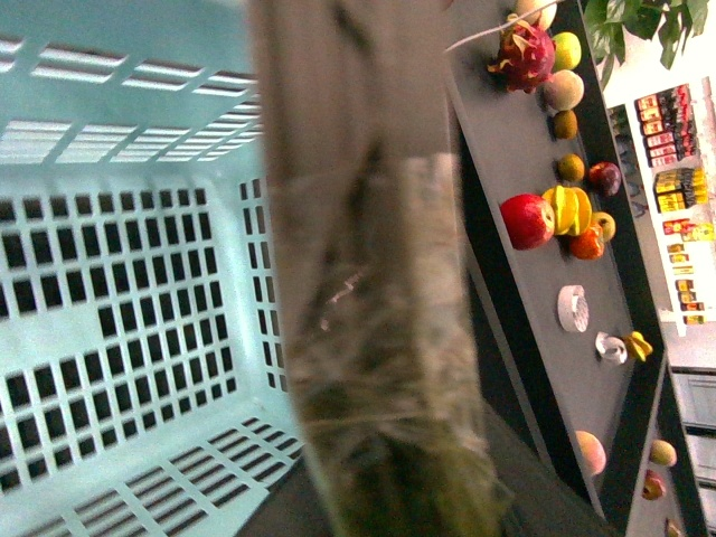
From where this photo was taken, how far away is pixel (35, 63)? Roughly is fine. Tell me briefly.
The z-distance from the camera to pixel (35, 63) is 16 cm.
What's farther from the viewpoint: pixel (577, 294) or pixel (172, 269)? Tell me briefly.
Of pixel (577, 294) and pixel (172, 269), the camera is farther from pixel (577, 294).
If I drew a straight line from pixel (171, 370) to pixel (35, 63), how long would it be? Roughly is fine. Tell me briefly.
Between pixel (171, 370) and pixel (35, 63), the distance is 24 cm.
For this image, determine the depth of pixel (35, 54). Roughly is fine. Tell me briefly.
Pixel (35, 54) lies at roughly 15 cm from the camera.
